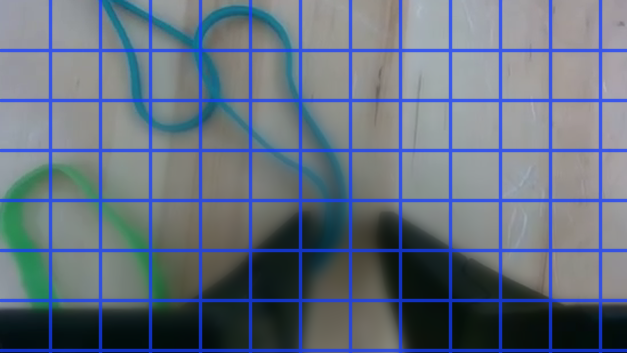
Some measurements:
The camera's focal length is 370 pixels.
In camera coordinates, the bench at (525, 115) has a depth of 4 inches.
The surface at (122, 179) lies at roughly 3 inches from the camera.
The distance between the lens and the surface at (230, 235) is 3 inches.
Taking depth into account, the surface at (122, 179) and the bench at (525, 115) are 4 inches apart.
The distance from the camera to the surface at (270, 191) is 3 inches.
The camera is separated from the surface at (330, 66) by 3 inches.
